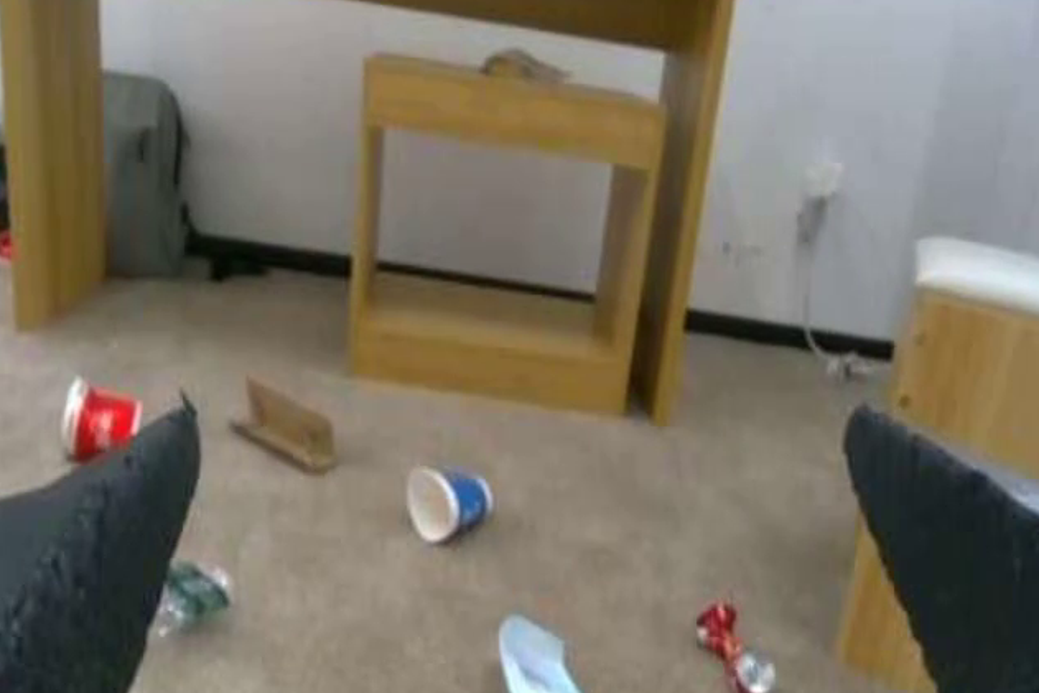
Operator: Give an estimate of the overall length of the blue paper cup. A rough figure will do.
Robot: 131 mm
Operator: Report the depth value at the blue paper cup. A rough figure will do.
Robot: 1162 mm
